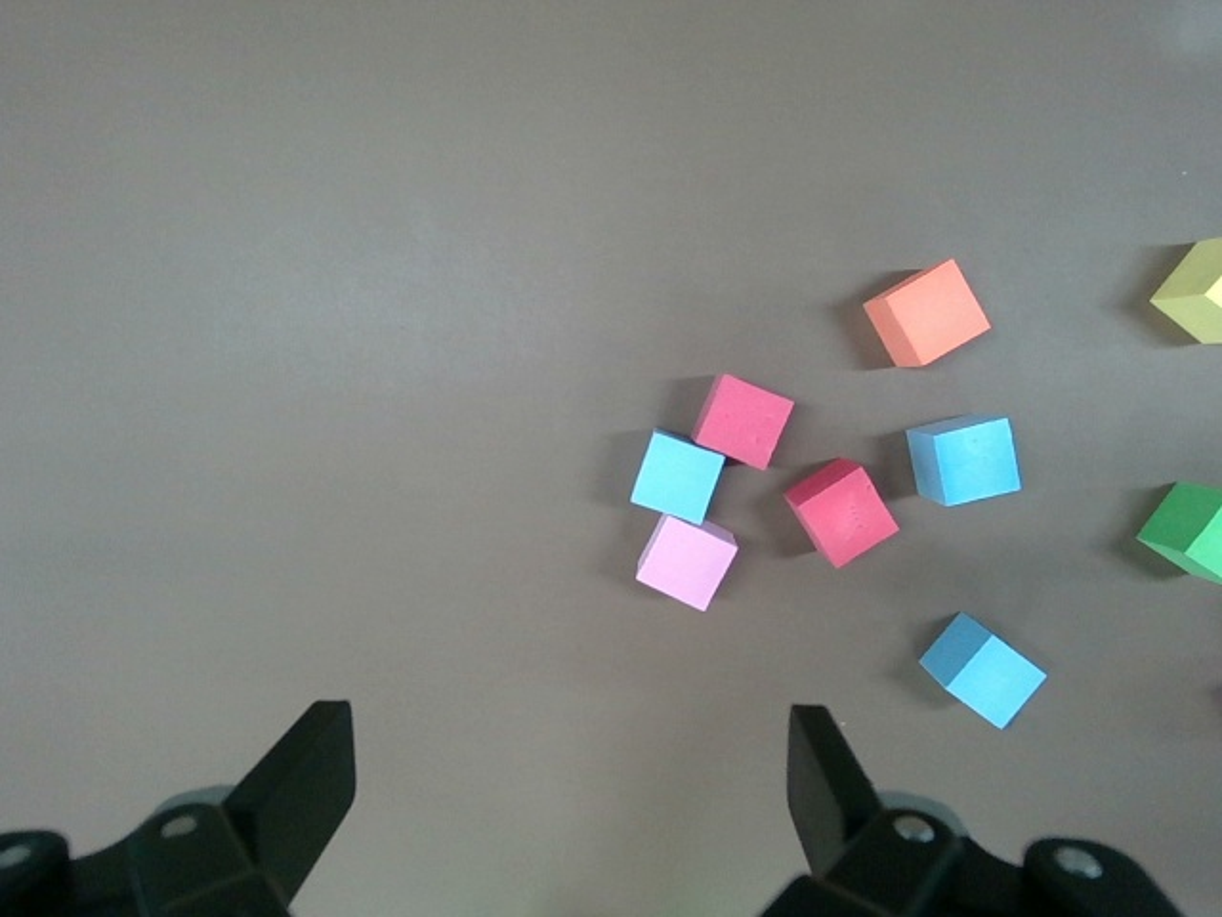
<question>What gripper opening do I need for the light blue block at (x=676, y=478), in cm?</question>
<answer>6.1 cm</answer>
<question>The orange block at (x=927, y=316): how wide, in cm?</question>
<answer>7.6 cm</answer>
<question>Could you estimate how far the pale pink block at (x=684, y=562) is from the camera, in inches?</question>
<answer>23.7 in</answer>
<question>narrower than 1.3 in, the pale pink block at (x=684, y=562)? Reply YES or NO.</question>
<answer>NO</answer>
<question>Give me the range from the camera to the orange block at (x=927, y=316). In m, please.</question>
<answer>0.569 m</answer>
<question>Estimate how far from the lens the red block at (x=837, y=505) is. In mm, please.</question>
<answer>593 mm</answer>
